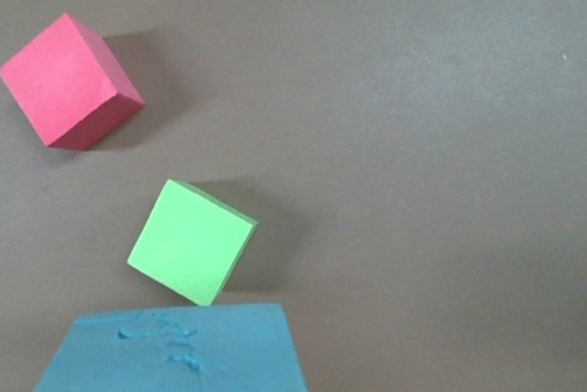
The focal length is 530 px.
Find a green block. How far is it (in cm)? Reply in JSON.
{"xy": [194, 236], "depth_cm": 32.6}
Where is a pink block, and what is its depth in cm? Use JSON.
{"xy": [68, 82], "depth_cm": 32.7}
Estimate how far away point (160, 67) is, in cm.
37.6
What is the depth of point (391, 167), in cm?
35.6
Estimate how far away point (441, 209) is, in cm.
35.4
